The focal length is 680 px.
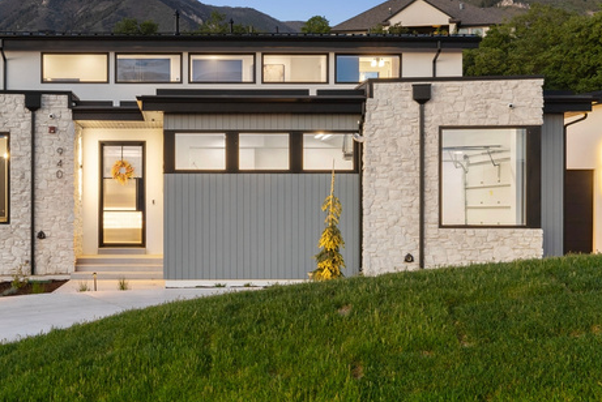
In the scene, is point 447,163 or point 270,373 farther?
point 447,163

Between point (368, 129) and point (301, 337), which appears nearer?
point (301, 337)

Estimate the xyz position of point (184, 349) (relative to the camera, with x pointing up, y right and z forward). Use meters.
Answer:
(-1.22, -0.97, 5.50)

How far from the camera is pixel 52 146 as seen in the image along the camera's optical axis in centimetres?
1334

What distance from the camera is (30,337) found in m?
6.93

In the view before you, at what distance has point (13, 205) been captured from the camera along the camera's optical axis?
13.0 meters

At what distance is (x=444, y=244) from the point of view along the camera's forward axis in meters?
13.7

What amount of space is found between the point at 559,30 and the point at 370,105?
87.0ft

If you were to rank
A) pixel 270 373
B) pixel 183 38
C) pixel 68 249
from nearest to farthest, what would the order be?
1. pixel 270 373
2. pixel 68 249
3. pixel 183 38

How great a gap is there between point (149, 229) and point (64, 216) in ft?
9.11

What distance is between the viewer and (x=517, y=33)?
40967 millimetres

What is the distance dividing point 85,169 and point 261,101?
190 inches

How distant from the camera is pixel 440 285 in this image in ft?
22.9

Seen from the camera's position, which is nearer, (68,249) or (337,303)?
(337,303)

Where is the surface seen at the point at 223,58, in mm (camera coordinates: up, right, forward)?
(3980, -2205, 18984)

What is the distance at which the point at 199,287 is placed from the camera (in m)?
12.8

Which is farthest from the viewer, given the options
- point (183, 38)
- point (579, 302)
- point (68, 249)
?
point (183, 38)

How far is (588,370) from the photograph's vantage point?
4.96 meters

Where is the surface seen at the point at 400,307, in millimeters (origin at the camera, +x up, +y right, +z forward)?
(-951, 855, 6202)

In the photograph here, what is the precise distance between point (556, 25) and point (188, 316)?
36.1 m

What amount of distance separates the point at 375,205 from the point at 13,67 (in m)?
10.9

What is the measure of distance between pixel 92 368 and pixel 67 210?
870 cm

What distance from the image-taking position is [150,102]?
12.7 metres
